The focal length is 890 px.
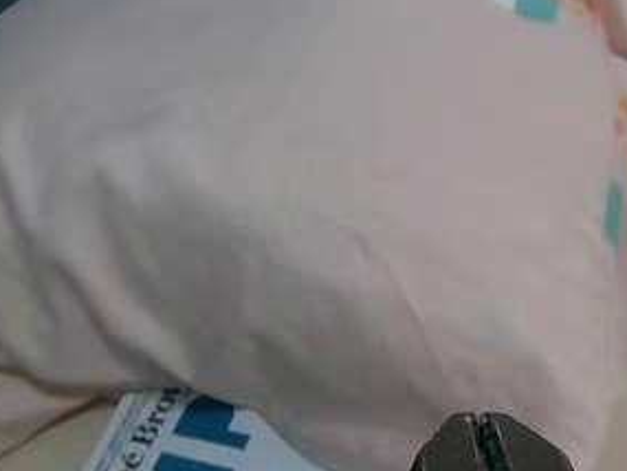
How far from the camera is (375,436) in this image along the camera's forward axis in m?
0.33

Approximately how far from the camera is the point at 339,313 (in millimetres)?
322

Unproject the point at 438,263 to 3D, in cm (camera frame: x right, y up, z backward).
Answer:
(4.6, -1.0, -32.4)

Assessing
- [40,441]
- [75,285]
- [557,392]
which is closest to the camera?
[557,392]

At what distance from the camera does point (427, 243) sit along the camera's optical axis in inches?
12.93

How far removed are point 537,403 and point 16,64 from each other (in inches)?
10.62

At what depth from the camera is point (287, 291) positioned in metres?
0.33

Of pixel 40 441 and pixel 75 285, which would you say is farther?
pixel 40 441

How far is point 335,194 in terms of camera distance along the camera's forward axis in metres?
0.34

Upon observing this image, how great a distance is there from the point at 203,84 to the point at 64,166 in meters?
0.07

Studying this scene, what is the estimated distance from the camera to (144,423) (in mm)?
434

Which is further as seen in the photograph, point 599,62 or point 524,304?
point 599,62

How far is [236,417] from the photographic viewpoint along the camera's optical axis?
42.0 centimetres

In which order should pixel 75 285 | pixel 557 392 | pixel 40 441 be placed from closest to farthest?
pixel 557 392 < pixel 75 285 < pixel 40 441

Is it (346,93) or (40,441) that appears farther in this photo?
(40,441)

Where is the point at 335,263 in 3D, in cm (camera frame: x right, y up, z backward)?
(0.8, -1.0, -32.6)

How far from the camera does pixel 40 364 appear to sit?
1.328 ft

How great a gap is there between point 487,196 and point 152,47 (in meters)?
0.16

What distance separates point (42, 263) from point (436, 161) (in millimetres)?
164

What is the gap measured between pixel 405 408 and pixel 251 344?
2.55 inches

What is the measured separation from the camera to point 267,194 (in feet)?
1.12

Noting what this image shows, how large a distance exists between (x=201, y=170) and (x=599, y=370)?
16.9 centimetres

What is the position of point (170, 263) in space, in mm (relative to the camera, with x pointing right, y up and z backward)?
(-54, -11, -348)
